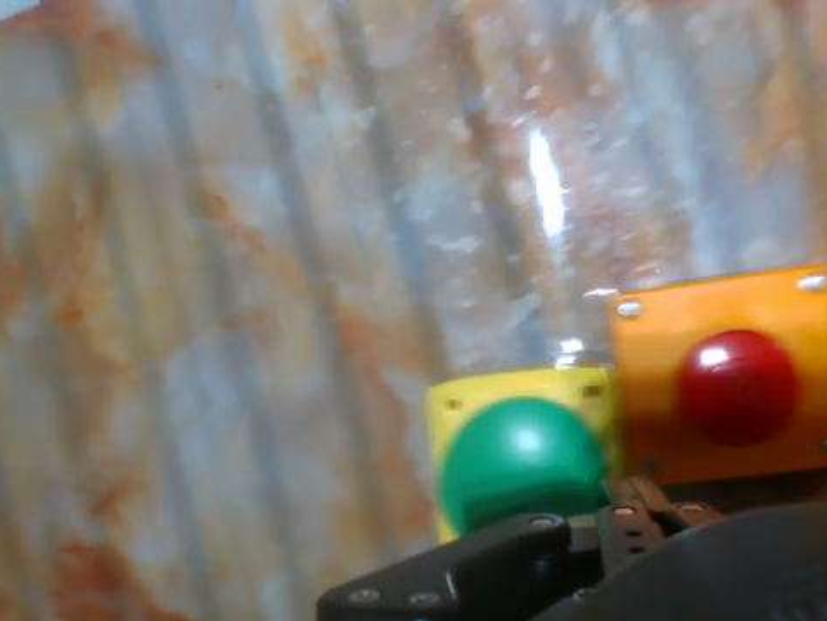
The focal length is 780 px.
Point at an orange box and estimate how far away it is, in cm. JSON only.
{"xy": [786, 303], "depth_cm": 27.9}
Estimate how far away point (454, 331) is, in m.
0.357
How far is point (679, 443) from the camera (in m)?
0.285
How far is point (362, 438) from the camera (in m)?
0.365
